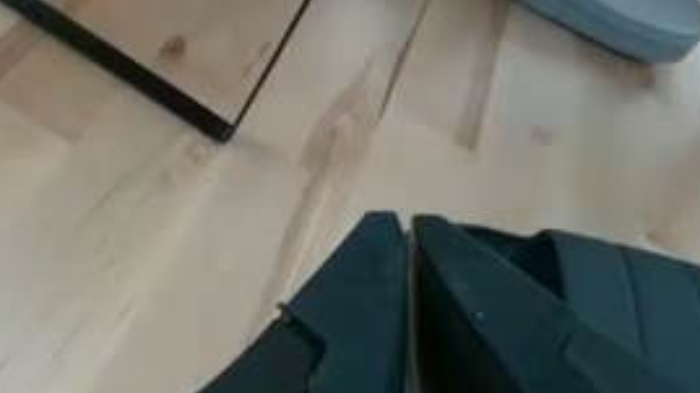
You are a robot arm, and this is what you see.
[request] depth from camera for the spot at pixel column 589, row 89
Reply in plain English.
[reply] Looking through the camera, the spot at pixel column 589, row 89 is about 19.0 in away.
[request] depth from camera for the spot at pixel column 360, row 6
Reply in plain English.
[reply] Looking through the camera, the spot at pixel column 360, row 6 is about 16.4 in away.
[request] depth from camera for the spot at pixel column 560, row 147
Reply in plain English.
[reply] Looking through the camera, the spot at pixel column 560, row 147 is about 16.8 in away.
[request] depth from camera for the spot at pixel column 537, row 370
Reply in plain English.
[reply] Looking through the camera, the spot at pixel column 537, row 370 is about 2.6 in away.
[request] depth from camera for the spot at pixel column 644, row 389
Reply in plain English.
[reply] Looking through the camera, the spot at pixel column 644, row 389 is about 2.5 in away.
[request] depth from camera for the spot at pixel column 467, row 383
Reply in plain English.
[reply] Looking through the camera, the spot at pixel column 467, row 383 is about 3.1 in away.
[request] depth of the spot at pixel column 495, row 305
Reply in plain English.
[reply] The spot at pixel column 495, row 305 is at a depth of 3.1 in.
